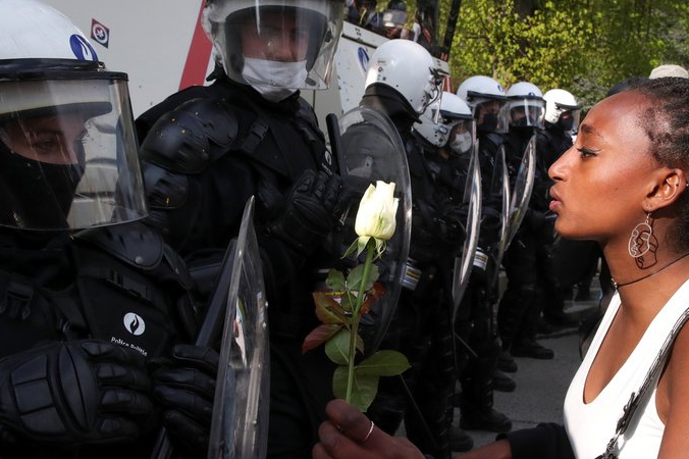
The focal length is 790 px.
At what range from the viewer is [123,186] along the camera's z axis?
1.73 metres

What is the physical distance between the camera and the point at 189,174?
2.26 m

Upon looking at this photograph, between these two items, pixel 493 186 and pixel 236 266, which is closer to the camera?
pixel 236 266

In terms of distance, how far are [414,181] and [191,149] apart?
6.72ft

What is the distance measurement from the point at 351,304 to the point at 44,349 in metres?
0.50

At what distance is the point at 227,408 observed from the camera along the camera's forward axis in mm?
1198

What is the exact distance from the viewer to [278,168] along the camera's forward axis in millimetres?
2514

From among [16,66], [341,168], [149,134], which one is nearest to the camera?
[16,66]

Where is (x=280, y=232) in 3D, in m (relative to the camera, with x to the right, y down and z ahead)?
(-0.19, 0.01, 2.32)

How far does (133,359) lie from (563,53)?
15094mm

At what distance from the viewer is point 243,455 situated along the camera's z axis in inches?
49.2

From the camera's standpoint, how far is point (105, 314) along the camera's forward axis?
1.56 meters

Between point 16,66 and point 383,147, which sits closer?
point 16,66

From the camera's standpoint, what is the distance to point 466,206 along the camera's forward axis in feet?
14.7

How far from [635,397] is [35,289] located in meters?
1.12

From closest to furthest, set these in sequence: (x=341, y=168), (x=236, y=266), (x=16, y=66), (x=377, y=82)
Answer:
(x=236, y=266) < (x=16, y=66) < (x=341, y=168) < (x=377, y=82)

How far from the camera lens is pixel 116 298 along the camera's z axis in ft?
5.24

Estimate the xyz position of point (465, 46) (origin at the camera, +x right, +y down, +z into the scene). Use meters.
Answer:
(2.37, -3.60, 15.65)

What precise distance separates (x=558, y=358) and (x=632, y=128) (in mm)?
5760

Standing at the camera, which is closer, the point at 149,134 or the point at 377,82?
the point at 149,134

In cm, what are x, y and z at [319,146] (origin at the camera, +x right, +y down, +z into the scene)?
(-9, -29, 280)

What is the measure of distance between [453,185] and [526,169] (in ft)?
1.78

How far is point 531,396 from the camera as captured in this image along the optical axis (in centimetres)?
595
